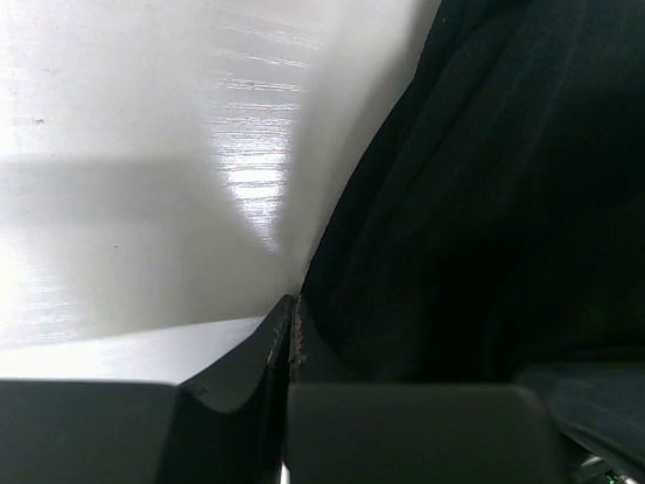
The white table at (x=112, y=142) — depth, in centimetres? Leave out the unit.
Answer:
10.0
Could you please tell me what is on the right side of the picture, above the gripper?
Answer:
A dark piece of cloth
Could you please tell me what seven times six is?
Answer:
Seven times six is forty-two.
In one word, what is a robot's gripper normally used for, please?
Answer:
Grasping
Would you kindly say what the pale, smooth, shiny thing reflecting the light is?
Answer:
A white tabletop or similar surface
